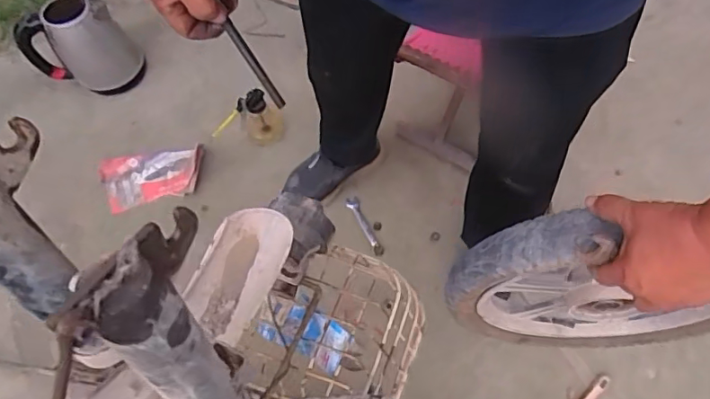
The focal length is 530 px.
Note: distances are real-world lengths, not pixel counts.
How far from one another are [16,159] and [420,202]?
918 millimetres

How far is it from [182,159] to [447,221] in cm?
61.7

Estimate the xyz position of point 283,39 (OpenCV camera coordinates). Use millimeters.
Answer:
(-169, -400, 1353)

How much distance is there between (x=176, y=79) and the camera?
141.5cm

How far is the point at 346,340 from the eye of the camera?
0.614 meters

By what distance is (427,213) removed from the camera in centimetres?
117.0

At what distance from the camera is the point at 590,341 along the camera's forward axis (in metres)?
0.743

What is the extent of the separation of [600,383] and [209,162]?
0.941m

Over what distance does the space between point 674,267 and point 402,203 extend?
0.811m

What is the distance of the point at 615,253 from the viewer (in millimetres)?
450

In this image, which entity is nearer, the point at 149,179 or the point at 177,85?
the point at 149,179

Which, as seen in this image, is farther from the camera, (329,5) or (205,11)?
(329,5)

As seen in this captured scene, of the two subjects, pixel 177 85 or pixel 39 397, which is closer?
pixel 39 397

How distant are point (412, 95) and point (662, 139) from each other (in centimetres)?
64.0

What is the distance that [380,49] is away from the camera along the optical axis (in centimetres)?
85.1

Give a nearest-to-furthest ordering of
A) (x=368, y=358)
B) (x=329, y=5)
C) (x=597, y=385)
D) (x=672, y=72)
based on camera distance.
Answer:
(x=368, y=358)
(x=329, y=5)
(x=597, y=385)
(x=672, y=72)

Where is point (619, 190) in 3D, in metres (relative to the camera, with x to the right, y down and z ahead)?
(0.616, -0.019, 1.145)

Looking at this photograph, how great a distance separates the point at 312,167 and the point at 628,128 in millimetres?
794

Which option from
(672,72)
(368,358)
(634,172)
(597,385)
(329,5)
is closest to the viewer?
(368,358)

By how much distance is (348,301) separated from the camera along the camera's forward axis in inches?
24.70

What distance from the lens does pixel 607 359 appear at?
0.974m

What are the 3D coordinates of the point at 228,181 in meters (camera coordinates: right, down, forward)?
(-0.271, -0.041, 1.233)

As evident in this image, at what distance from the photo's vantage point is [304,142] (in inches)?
50.78
